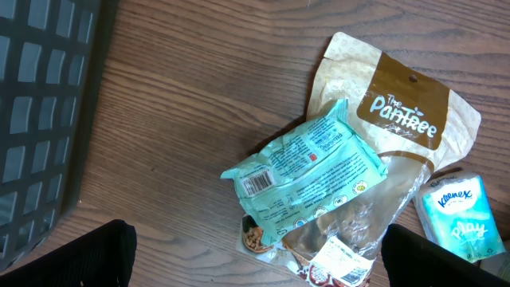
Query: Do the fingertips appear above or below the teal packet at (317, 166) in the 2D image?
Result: below
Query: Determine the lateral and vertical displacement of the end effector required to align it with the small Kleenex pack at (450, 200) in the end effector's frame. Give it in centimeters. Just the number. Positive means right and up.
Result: (+17, -7)
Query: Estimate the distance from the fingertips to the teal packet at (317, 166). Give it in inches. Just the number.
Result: 5
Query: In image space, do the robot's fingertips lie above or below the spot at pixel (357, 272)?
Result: above
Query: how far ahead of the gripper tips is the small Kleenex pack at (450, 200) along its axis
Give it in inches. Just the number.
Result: 4
